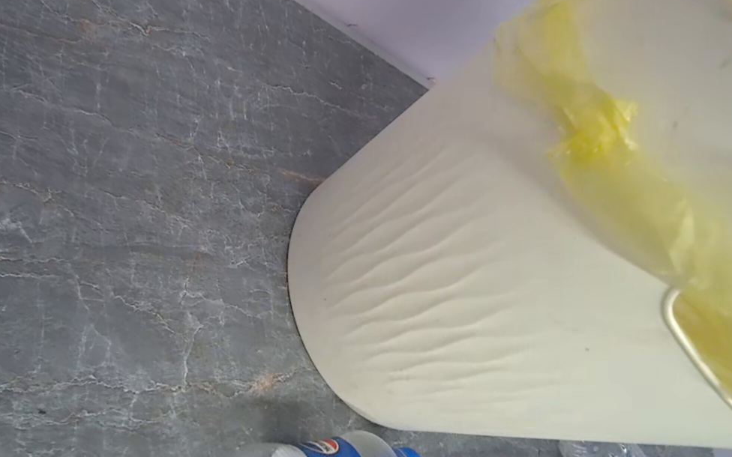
The point at <184, 106> is how far from the point at <224, 419>? (Unit: centimetres) Roughly is fine.
23 cm

Which lies at a shorter distance from the camera: the point at <220, 446> or the point at <411, 82>?
The point at <220, 446>

how far is it the point at <262, 389> to the point at <713, 274>
(Unit: centimetres) Roughly is fine.
27 cm

Could you tell me how far apart the point at <220, 446> and the point at <411, 82> really are? (Unit: centimetres) Roughly is fine.
43 cm

